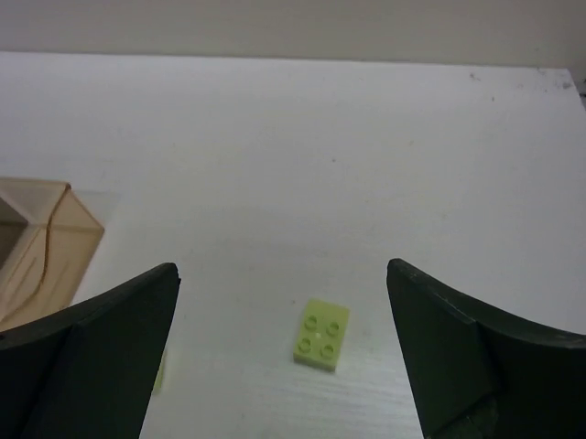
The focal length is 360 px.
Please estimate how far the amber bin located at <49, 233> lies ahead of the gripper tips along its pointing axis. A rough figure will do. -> 0.09 meters along the approach axis.
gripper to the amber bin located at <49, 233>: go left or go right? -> My answer: left.
